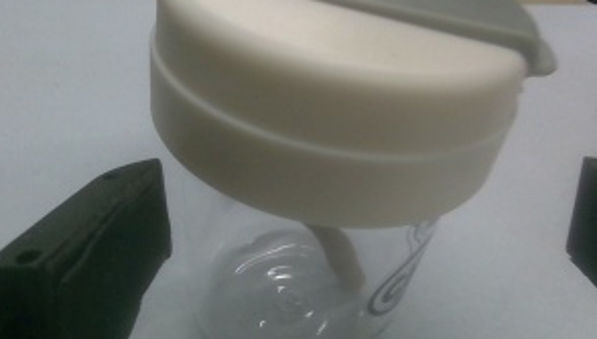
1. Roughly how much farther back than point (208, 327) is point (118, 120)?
86 mm
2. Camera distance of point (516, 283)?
189 mm
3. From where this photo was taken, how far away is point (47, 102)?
245 mm
